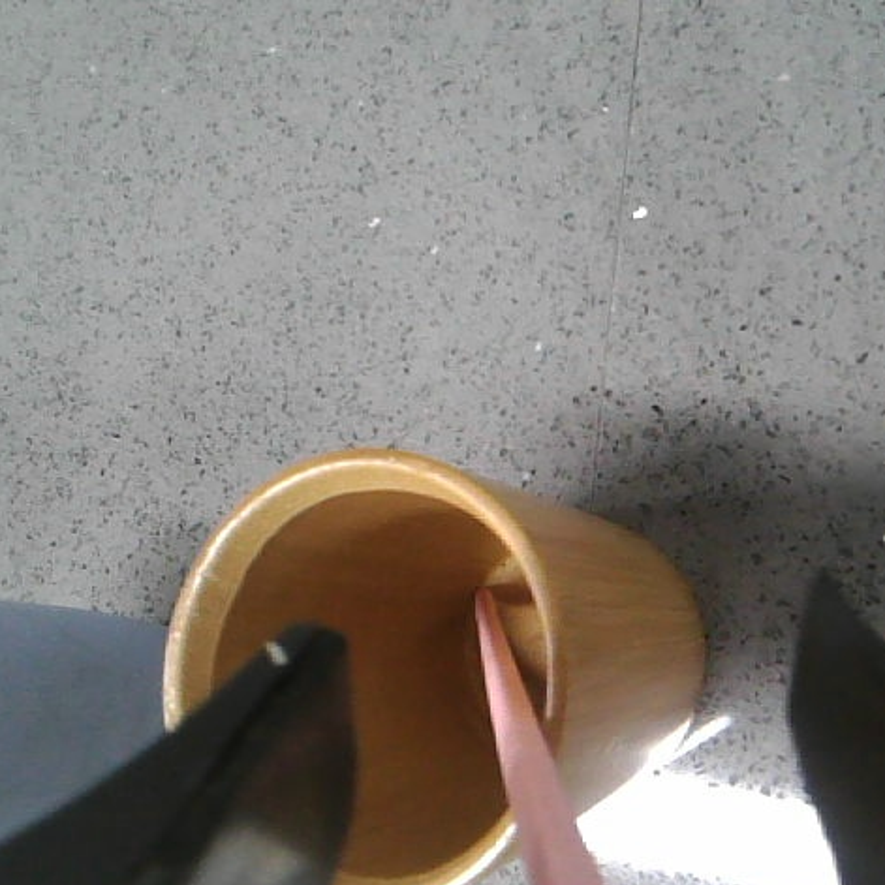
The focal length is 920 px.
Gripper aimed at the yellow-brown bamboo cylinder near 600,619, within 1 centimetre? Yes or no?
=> No.
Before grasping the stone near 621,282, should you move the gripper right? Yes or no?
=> Yes.
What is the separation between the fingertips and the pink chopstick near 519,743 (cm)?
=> 2.8
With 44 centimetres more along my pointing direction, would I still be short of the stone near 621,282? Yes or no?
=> No.
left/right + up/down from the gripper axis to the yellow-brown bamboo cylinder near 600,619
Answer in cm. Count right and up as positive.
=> [0.7, -2.3]
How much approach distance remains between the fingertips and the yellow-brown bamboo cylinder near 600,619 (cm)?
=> 5.2
